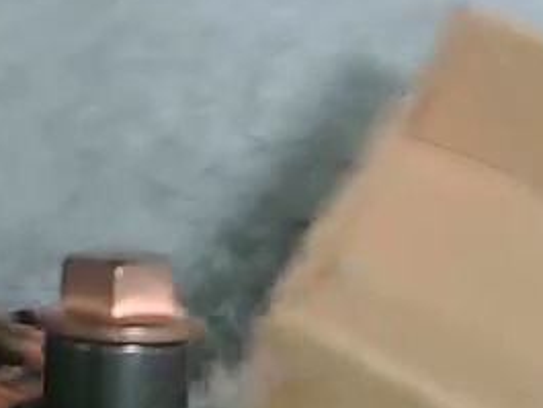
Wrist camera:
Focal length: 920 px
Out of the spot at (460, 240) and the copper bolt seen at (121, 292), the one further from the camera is the spot at (460, 240).
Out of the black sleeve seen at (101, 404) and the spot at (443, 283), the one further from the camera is the spot at (443, 283).
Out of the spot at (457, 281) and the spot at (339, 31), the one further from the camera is the spot at (339, 31).
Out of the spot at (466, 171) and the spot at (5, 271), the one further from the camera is the spot at (466, 171).
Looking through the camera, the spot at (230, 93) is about 34 cm away.
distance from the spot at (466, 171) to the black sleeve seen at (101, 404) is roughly 24 cm
